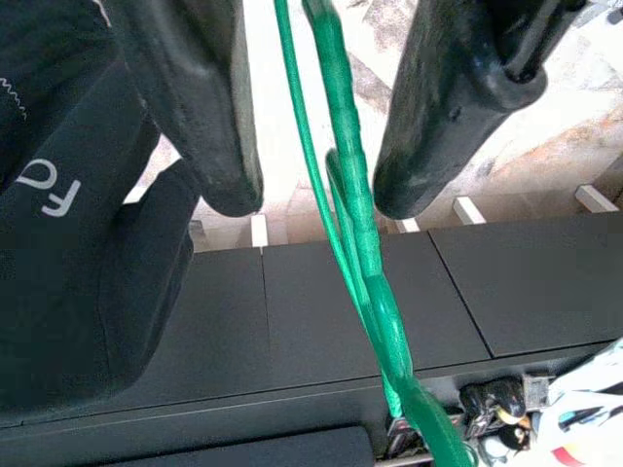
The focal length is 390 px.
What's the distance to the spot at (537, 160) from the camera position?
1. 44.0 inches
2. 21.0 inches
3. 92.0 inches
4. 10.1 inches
1.
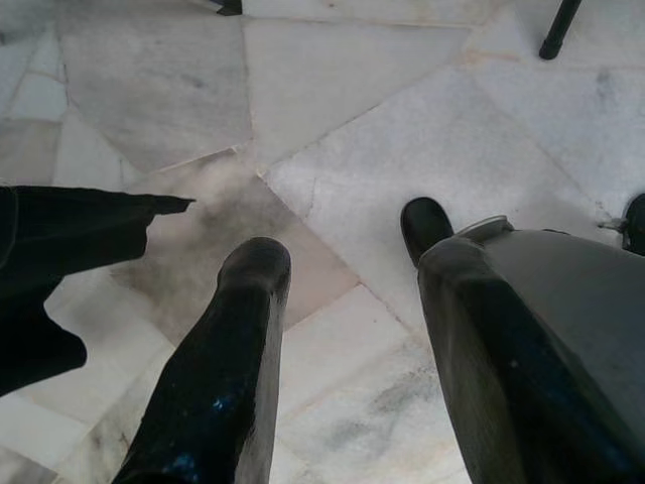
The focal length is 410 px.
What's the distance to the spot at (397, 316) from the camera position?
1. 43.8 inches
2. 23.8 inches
2.
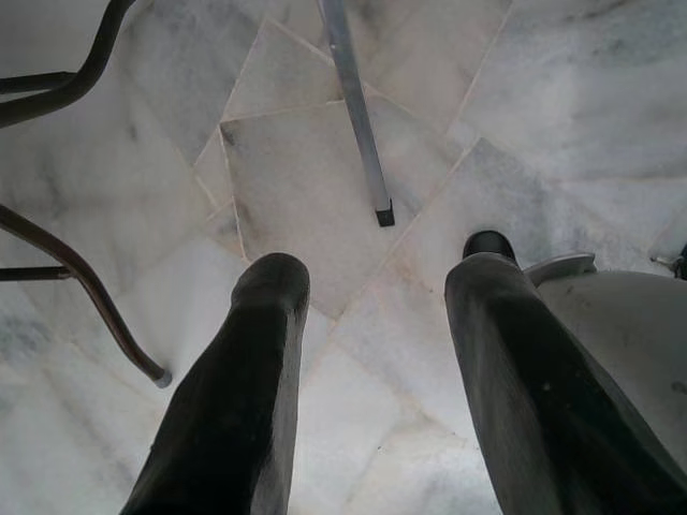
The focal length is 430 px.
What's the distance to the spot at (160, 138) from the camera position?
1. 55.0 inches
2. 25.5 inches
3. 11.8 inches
2.
